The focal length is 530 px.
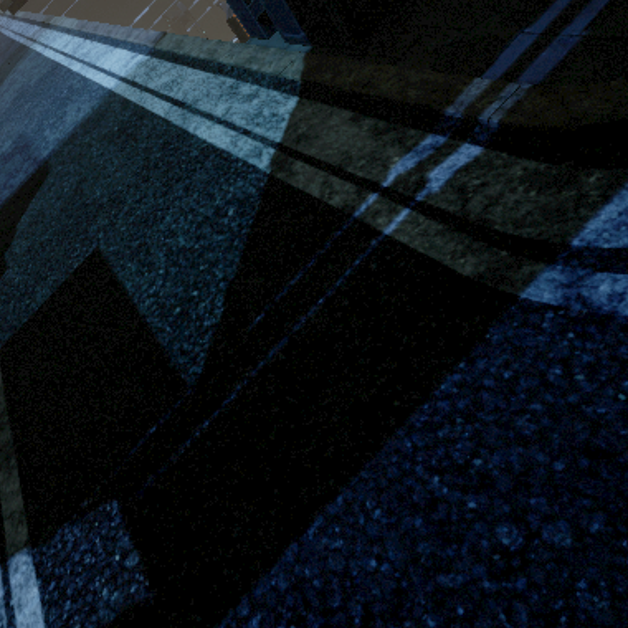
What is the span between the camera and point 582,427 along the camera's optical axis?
182 cm

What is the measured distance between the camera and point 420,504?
6.46 ft

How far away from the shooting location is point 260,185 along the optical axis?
4028 mm

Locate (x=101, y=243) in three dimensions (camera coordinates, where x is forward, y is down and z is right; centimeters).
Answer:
(505, -63, -198)

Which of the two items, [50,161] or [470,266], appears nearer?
[470,266]

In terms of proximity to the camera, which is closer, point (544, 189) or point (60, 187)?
point (544, 189)

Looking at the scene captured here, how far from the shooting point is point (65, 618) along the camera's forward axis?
263 centimetres

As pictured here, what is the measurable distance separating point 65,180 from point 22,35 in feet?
45.4

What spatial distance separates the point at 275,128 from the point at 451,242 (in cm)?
231

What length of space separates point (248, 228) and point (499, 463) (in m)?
2.48

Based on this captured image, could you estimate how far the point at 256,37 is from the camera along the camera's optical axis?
5.74 m

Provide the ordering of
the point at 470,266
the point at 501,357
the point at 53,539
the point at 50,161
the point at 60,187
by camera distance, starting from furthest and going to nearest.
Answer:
the point at 50,161, the point at 60,187, the point at 53,539, the point at 470,266, the point at 501,357

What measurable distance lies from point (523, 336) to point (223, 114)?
394 cm

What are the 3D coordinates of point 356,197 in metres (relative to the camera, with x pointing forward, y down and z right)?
(3.30, -0.70, 0.26)

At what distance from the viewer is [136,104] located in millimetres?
6833

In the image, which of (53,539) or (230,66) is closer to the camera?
(53,539)

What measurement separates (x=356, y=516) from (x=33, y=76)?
1314 centimetres

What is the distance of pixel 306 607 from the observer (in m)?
1.98

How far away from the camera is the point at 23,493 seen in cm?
346

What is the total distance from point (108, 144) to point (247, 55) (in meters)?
2.12

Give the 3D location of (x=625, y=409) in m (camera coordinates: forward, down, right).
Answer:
(1.78, 0.33, 1.07)

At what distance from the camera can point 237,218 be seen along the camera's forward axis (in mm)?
3944

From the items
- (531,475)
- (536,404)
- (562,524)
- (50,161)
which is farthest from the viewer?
(50,161)
